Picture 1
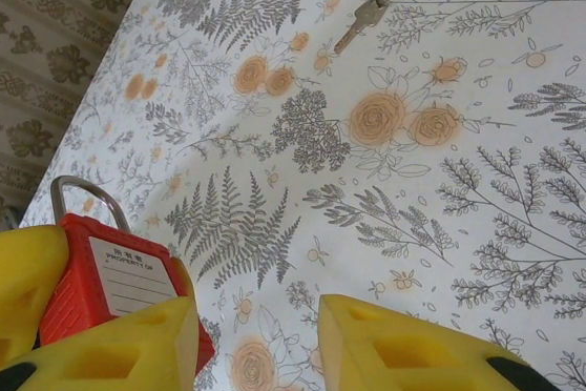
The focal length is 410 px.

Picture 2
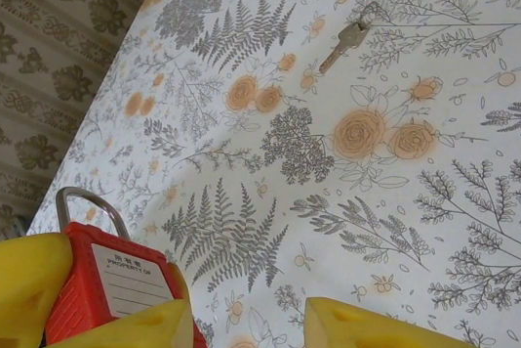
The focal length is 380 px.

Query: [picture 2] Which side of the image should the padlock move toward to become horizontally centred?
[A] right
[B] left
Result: [A]
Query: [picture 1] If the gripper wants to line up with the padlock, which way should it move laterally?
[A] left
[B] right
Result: [A]
